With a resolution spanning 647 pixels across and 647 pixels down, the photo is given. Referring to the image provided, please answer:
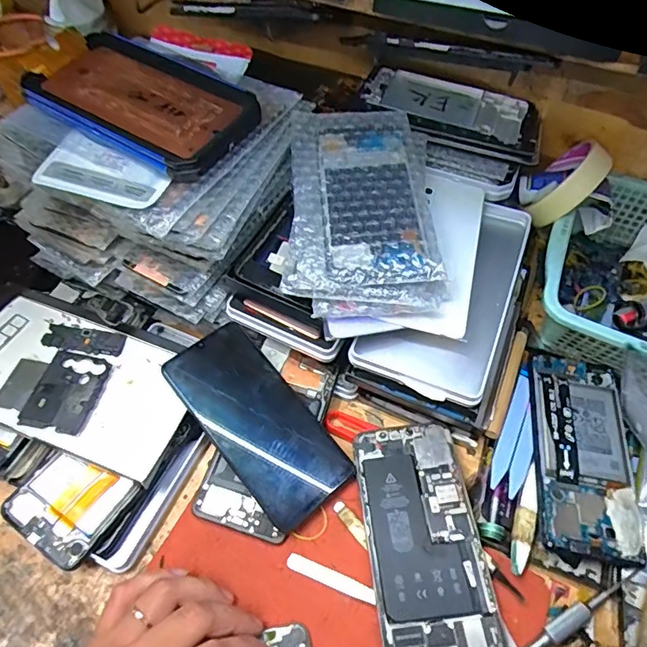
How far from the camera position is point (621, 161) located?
0.437 meters

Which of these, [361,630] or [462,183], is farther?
[462,183]

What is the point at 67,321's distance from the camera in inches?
16.06

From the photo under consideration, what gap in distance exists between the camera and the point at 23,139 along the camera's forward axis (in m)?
0.350

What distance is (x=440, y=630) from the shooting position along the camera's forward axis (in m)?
0.303

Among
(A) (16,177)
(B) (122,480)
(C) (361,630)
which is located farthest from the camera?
(A) (16,177)

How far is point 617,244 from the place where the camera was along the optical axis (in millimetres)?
485

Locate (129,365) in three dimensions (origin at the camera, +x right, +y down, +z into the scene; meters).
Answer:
(-0.160, 0.034, 0.396)

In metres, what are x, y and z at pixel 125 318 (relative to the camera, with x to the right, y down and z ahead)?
(-0.178, -0.005, 0.430)

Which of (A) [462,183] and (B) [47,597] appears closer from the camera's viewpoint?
(B) [47,597]

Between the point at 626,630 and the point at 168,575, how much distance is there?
0.991 ft

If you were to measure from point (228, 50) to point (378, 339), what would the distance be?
0.280 meters

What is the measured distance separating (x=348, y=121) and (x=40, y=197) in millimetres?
256

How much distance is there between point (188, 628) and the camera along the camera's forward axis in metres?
0.270

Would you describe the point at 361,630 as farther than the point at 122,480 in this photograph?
No

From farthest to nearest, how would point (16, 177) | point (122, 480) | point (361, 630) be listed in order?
point (16, 177) → point (122, 480) → point (361, 630)

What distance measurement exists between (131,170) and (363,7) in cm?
21.8

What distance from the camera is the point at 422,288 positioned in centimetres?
32.6

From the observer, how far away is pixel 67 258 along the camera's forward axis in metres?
0.418

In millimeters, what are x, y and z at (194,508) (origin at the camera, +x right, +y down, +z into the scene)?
(-94, 135, 348)

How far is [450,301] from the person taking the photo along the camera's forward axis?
35.7 cm

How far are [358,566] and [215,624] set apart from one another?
10.3cm

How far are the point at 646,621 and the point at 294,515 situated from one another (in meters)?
0.239
